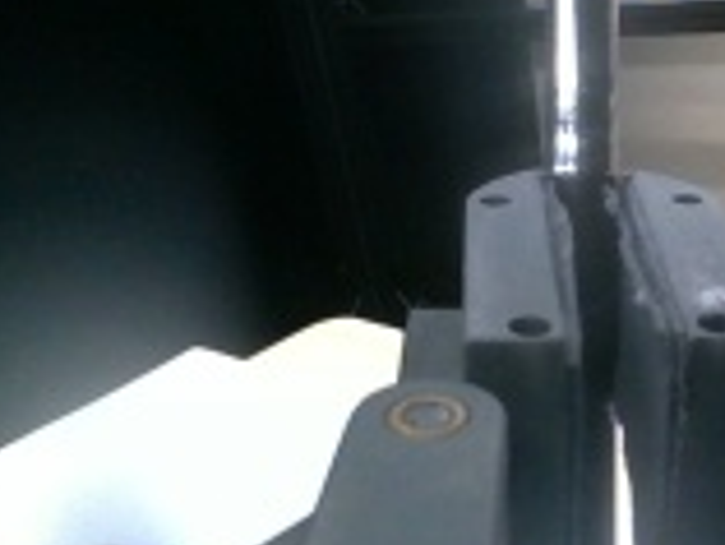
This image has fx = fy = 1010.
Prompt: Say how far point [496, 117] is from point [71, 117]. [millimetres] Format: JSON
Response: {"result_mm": 560}

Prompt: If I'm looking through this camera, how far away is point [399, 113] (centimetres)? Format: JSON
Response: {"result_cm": 143.0}

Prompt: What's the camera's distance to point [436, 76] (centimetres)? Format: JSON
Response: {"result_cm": 135.6}

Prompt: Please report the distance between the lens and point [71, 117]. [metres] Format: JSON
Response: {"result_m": 1.368}

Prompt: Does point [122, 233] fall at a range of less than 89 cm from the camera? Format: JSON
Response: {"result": false}

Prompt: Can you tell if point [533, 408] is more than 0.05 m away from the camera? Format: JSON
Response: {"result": true}

